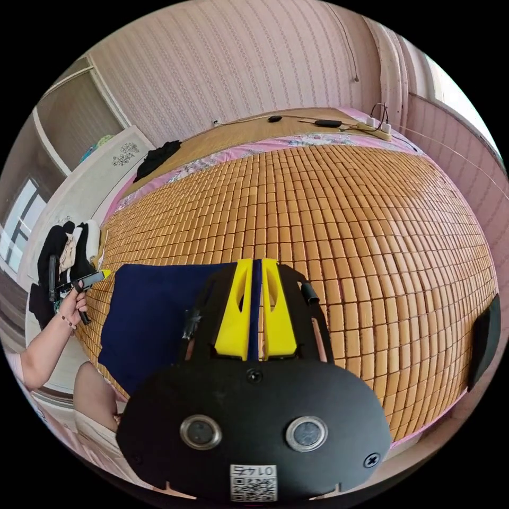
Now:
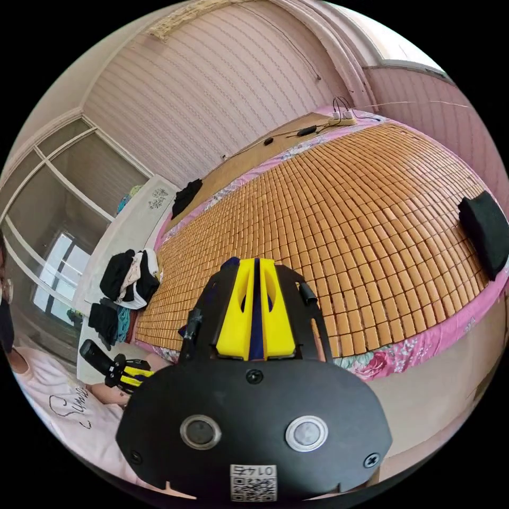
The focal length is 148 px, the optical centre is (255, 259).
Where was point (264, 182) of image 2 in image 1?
[258, 168]
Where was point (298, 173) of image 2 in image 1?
[311, 168]
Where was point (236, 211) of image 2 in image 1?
[207, 195]
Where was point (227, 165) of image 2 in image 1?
[216, 132]
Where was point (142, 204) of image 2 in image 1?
[106, 159]
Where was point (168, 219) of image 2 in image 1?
[130, 182]
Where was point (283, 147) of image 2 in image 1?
[294, 131]
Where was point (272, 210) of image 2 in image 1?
[263, 221]
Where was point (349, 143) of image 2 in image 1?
[383, 160]
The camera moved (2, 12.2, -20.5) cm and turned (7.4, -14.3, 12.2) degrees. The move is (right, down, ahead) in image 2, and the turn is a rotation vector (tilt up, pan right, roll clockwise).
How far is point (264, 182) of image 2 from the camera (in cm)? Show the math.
In image 1: (258, 168)
Lens distortion: too large to triangulate
Depth by eye ≈ 67.2 cm
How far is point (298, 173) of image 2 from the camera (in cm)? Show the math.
In image 1: (311, 168)
Lens distortion: too large to triangulate
Depth by eye ≈ 55.5 cm
